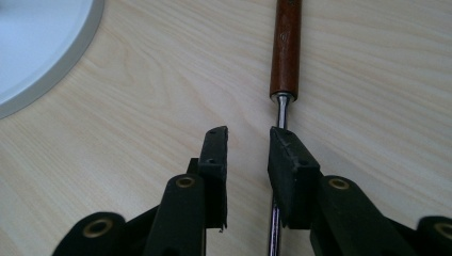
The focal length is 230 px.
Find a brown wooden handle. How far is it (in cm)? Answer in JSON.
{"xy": [286, 44], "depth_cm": 14.9}
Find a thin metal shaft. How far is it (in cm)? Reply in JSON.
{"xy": [283, 97], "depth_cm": 14.0}
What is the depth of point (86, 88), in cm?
18.3
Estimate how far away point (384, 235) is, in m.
0.048
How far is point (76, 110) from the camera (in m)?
0.177
